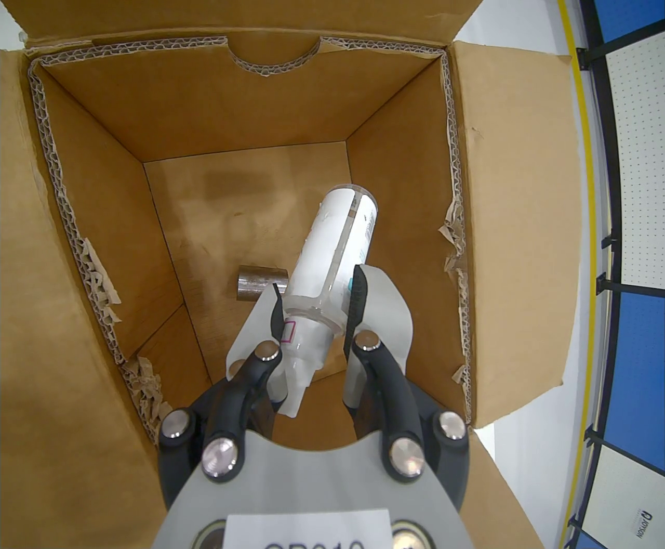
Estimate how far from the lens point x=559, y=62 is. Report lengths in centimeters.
approx. 16.7cm
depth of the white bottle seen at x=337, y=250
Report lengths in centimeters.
approx. 12.9cm
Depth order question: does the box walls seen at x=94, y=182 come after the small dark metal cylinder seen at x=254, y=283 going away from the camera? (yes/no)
no
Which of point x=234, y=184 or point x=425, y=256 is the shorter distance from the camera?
point x=425, y=256
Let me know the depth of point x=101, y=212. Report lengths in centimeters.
approx. 13.6cm
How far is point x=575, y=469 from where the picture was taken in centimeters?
approx. 202.2cm
